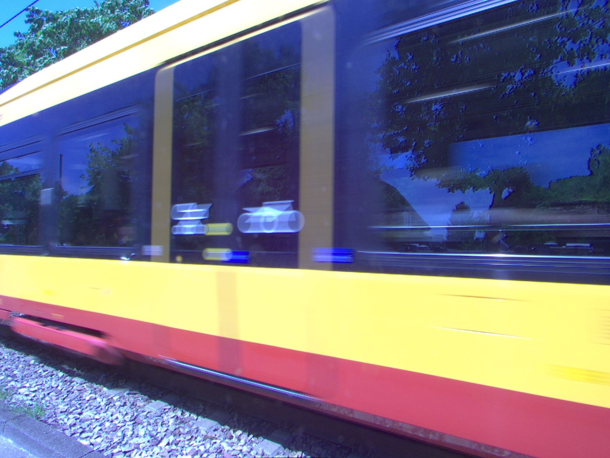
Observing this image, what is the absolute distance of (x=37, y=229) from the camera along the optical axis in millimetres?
4299

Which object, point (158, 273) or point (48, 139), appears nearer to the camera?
point (158, 273)

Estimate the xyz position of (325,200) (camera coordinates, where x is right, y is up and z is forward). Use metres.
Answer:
(0.13, 0.18, 2.46)

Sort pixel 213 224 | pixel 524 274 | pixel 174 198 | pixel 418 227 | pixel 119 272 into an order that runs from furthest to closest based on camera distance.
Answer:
1. pixel 119 272
2. pixel 174 198
3. pixel 213 224
4. pixel 418 227
5. pixel 524 274

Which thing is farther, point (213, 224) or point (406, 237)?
point (213, 224)

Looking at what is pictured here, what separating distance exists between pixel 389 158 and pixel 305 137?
7.90ft

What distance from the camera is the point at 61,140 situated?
3.96 meters

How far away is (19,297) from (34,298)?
40 cm

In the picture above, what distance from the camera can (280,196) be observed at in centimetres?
248

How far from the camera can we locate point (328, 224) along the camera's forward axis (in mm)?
2297

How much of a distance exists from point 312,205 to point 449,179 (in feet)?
2.61

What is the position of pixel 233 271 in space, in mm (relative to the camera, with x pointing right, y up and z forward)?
(-505, -285, 2624)

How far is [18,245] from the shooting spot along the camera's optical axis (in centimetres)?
437

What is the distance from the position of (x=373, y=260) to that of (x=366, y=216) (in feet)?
1.37

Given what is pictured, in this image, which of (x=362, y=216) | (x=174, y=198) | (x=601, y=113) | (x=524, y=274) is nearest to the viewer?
(x=524, y=274)

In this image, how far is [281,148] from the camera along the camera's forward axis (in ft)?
8.02

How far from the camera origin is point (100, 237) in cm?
352

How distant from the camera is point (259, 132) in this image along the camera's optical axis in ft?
8.51

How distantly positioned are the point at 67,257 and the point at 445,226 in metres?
3.73

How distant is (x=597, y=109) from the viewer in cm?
358

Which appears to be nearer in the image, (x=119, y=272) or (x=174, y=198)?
(x=174, y=198)

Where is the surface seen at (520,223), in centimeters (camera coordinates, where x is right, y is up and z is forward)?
(94, 2, 166)

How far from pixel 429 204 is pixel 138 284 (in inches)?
96.9
